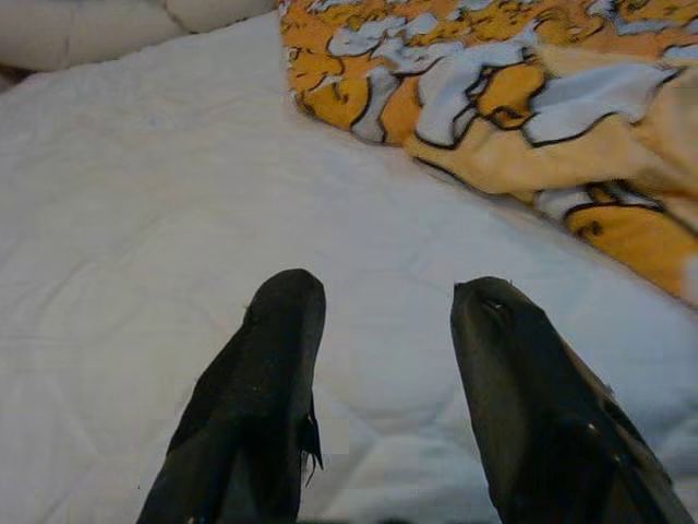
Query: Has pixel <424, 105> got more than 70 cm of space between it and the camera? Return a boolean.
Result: False
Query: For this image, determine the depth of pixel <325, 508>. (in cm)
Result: 28.6
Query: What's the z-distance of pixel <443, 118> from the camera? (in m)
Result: 0.430
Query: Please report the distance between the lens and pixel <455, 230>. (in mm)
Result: 381
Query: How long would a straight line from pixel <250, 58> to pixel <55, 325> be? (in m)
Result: 0.645
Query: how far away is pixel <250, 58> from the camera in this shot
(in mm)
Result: 852
